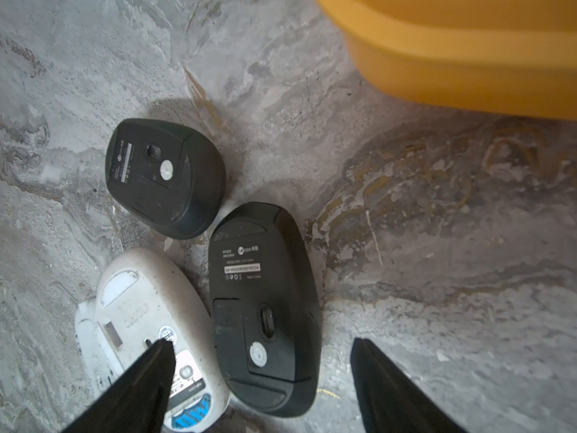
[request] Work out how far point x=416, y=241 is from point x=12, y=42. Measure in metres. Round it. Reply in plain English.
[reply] approx 0.39 m
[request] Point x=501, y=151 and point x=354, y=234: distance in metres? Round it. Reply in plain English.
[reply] I'd say 0.07 m.
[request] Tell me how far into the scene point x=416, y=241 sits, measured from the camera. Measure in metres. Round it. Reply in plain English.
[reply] Roughly 0.12 m from the viewpoint.
